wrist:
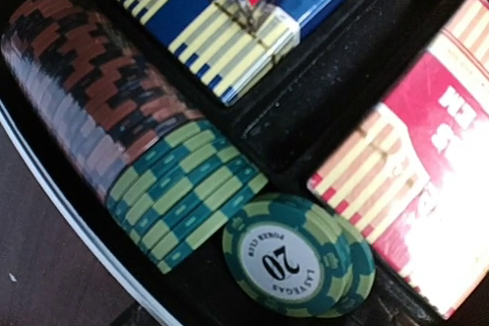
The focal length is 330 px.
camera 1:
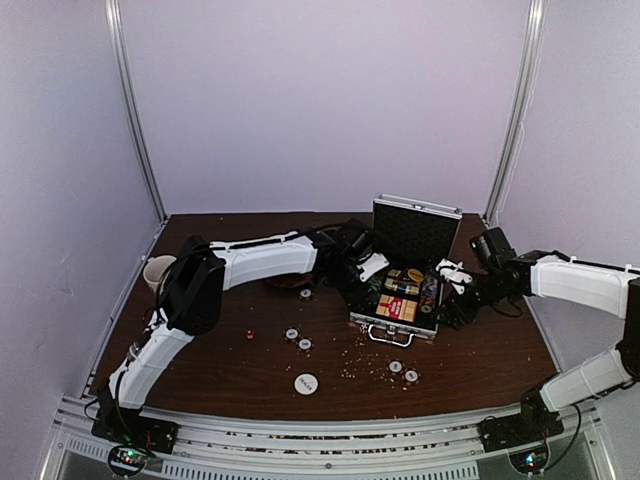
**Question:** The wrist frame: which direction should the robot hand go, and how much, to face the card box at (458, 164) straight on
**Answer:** Shift it 58 millimetres right and 46 millimetres up.

